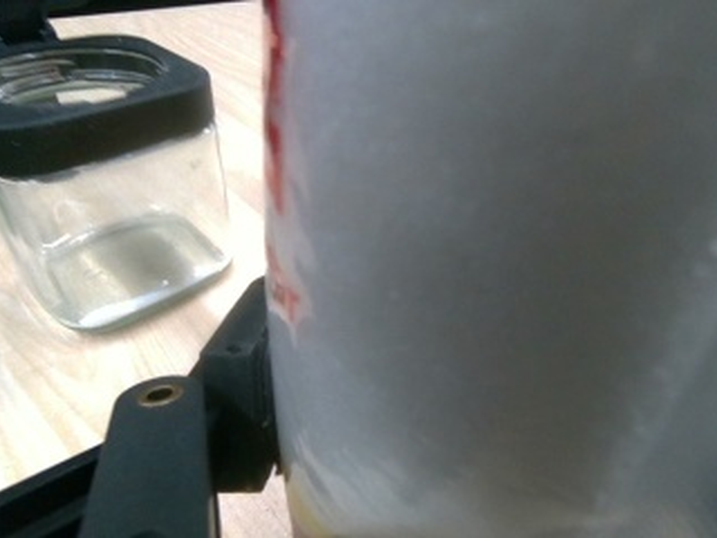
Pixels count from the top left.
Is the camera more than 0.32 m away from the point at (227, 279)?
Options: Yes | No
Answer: No
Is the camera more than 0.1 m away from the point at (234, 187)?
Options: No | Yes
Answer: Yes
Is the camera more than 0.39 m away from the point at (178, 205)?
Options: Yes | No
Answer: No
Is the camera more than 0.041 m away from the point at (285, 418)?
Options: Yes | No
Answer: Yes
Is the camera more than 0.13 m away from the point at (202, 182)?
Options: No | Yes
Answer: Yes
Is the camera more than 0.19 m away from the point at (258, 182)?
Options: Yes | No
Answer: Yes
